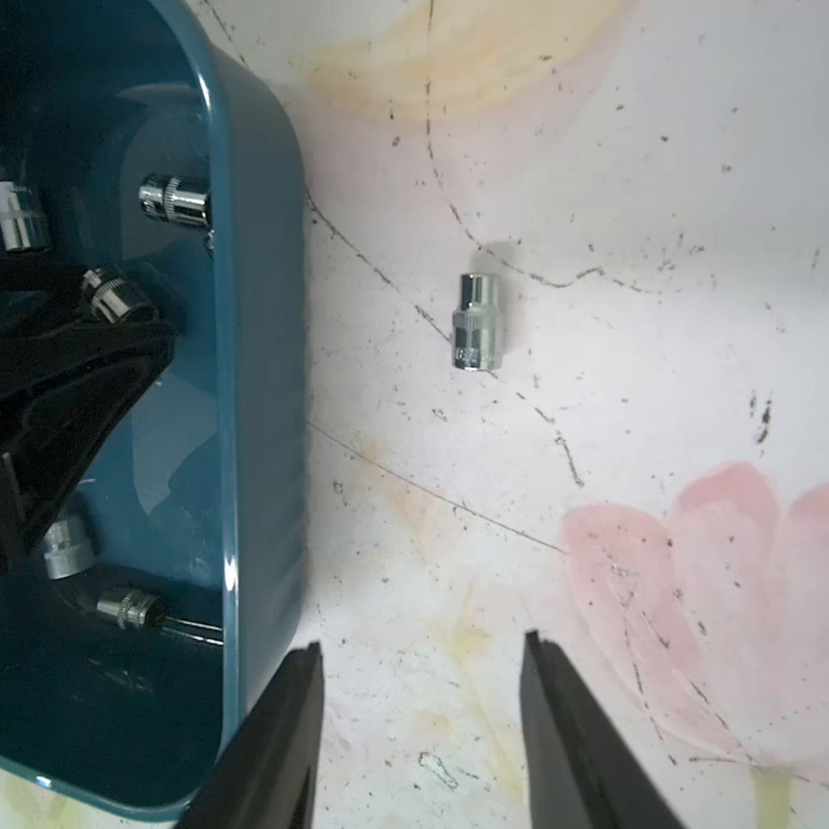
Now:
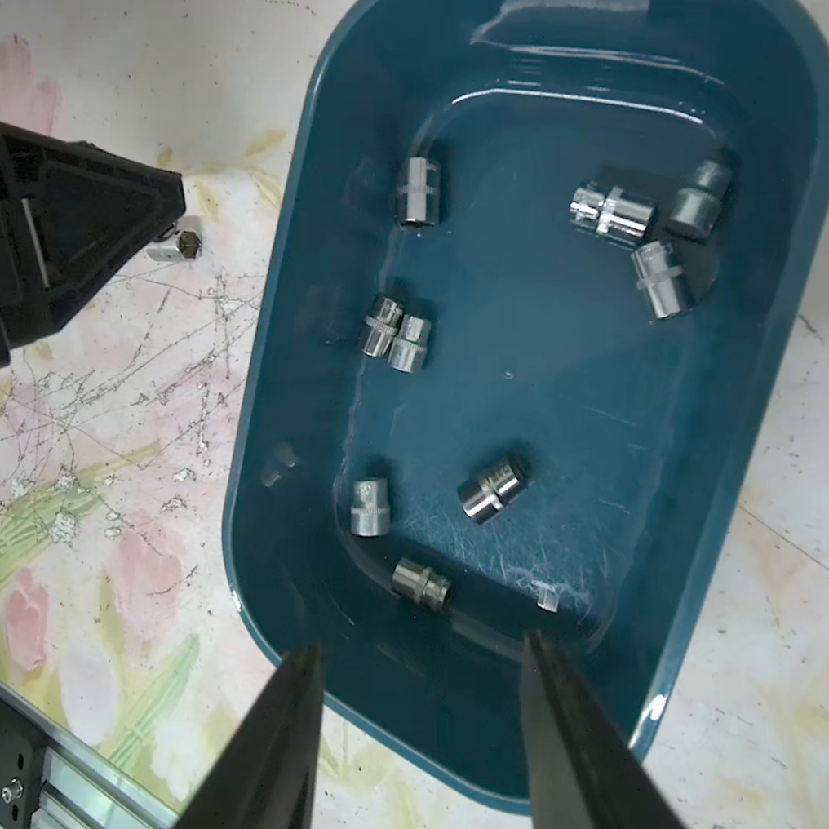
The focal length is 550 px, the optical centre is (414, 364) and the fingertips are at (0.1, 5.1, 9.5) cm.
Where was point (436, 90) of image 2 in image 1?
[8, 109]
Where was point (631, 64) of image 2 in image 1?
[124, 51]
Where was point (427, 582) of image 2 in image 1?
[127, 608]
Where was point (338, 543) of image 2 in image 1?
[48, 593]
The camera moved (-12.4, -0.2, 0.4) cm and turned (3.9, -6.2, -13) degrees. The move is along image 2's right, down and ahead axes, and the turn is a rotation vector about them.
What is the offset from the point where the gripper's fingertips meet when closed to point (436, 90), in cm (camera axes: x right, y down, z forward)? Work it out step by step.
Same point in image 1: (8, 109)
Lens distortion: small
With the camera's turn undone = (8, 109) rotated by (-3.9, 6.2, 13) degrees = (159, 97)
Shift in x = 159 − 436 = -277 px
Pixels from centre = 159 − 414 = -255 px
Depth = (focal length × move right − pixels from centre × move ahead) ÷ shift = (550 × (-12.4) − (-255) × 0.4) ÷ (-277) = (-6820 − (-102)) ÷ (-277) = -6718 ÷ (-277) = 24.3 cm
Right of the camera ≈ 0.9 cm
Down from the camera ≈ -11.3 cm
From the fingertips = (right, down, depth) − fingertips = (0.9, -11.3, 24.3) − (0.1, 5.1, 9.5) = (0.8, -16.4, 14.8) cm
Would the fingertips close on that exact spot? no
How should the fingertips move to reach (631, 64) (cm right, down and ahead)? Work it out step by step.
Same point in image 1: (124, 51)
Lens distortion: small
With the camera's turn undone = (124, 51) rotated by (-3.9, 6.2, 13) degrees = (271, 65)
Shift in x = 271 − 631 = -360 px
Pixels from centre = 271 − 414 = -143 px
Depth = (focal length × move right − pixels from centre × move ahead) ÷ shift = (550 × (-12.4) − (-143) × 0.4) ÷ (-360) = (-6820 − (-57.2)) ÷ (-360) = -6762.8 ÷ (-360) = 18.8 cm
Right of the camera ≈ 7.4 cm
Down from the camera ≈ -9.6 cm
From the fingertips = (right, down, depth) − fingertips = (7.4, -9.6, 18.8) − (0.1, 5.1, 9.5) = (7.3, -14.7, 9.3) cm
Would the fingertips close on that exact spot? no
